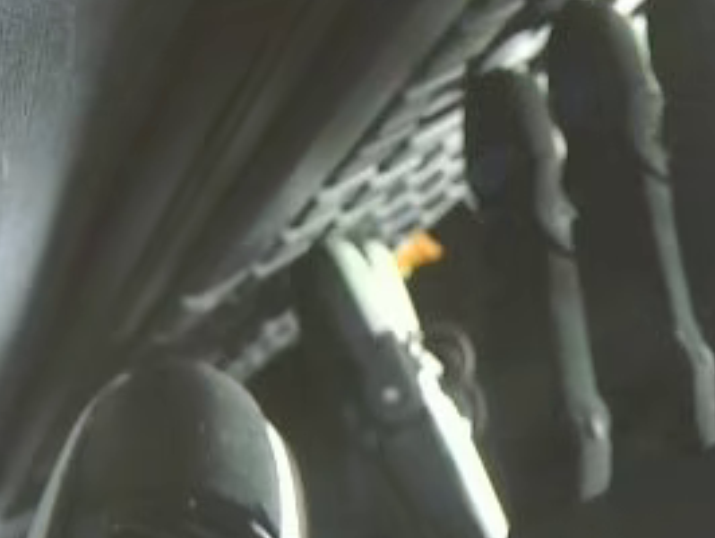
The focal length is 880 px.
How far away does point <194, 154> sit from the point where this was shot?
14.8 centimeters
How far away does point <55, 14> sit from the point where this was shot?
10.7 centimeters
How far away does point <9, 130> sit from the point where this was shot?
12.5 centimeters
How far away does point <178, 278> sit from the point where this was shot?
19.3 centimeters
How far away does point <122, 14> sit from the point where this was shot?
11.7 centimeters
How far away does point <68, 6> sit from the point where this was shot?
10.8 centimeters
